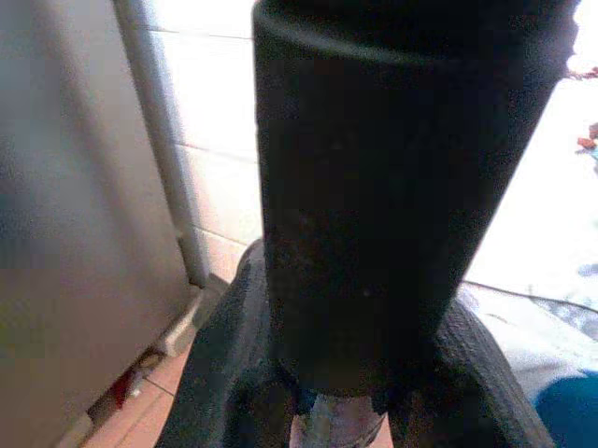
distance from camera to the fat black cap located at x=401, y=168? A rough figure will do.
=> 5 cm
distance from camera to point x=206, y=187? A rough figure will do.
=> 85 cm
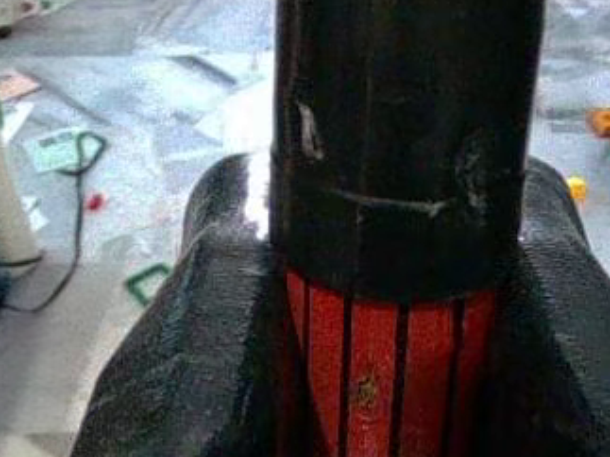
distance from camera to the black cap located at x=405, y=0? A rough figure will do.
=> 6 cm
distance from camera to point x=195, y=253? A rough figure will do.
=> 7 cm
